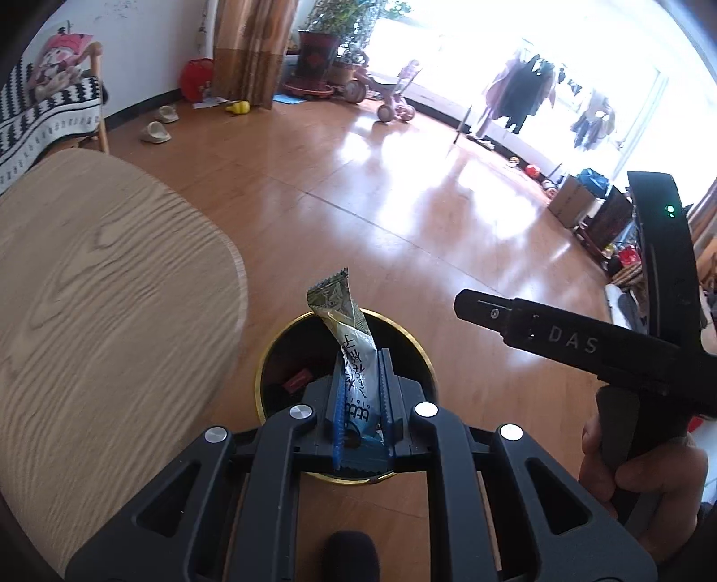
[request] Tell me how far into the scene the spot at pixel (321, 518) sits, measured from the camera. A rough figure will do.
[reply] 39cm
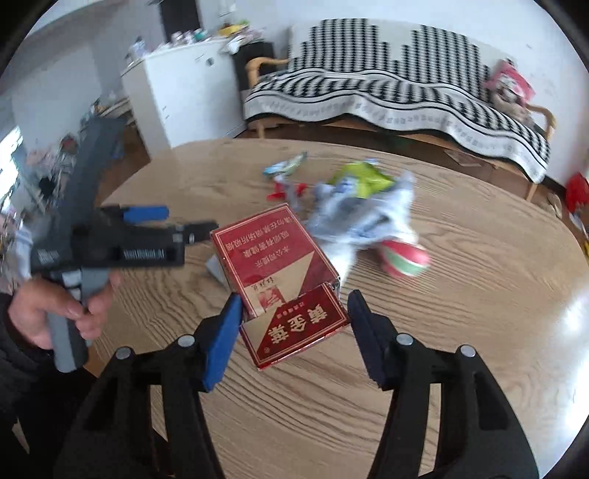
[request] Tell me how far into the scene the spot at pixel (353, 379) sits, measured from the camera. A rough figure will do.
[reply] 16cm
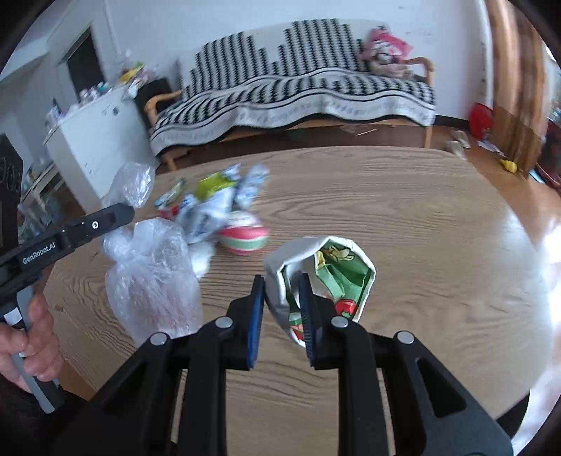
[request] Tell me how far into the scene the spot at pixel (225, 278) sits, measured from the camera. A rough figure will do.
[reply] 26cm
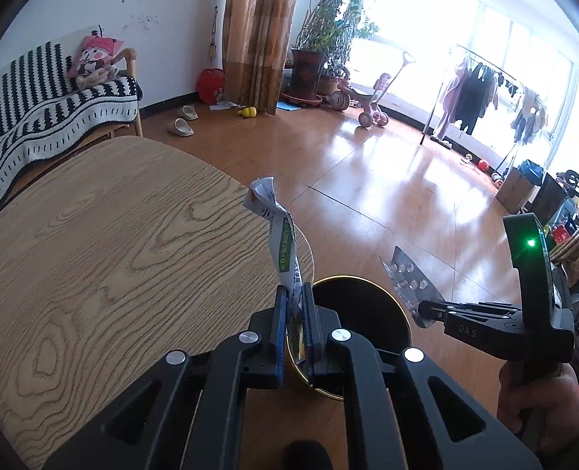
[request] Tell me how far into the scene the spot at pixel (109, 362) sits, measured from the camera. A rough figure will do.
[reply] 12cm
